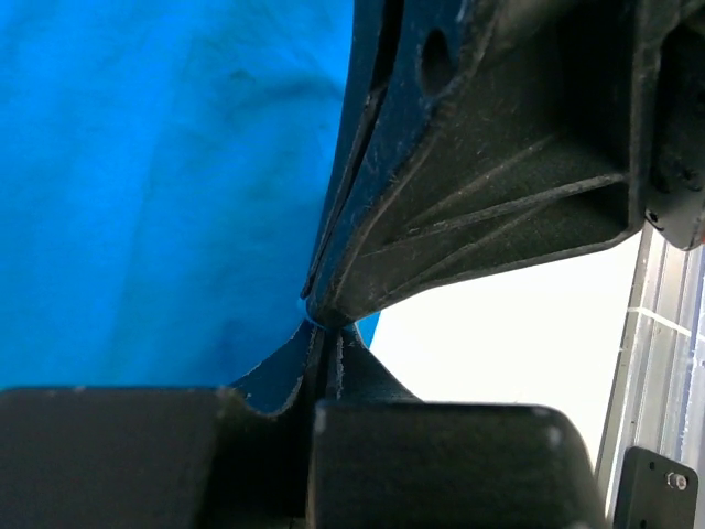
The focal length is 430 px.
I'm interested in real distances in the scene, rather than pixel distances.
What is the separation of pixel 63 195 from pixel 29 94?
1.92 inches

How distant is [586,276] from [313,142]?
0.748 feet

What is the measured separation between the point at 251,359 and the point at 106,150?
0.412ft

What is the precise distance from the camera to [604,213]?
0.094 metres

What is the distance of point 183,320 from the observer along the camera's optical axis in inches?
8.39

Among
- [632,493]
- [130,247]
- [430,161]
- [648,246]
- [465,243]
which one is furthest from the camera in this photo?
[648,246]

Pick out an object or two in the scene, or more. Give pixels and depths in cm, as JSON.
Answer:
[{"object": "t-shirt", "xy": [166, 198], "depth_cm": 21.6}]

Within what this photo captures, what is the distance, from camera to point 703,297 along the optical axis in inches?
14.57

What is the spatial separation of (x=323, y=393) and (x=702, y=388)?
0.409 meters

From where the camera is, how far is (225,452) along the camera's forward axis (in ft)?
0.123

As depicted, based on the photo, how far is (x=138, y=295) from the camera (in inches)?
8.14

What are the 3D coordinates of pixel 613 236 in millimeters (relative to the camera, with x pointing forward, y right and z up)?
(93, 57, 7)

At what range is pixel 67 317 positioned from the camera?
19.5 cm

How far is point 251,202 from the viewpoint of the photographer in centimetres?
23.2

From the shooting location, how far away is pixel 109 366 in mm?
199

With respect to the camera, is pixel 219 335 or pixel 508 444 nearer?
pixel 508 444

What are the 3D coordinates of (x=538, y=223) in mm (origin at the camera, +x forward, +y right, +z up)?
(101, 44, 10)

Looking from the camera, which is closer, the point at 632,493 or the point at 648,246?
the point at 632,493
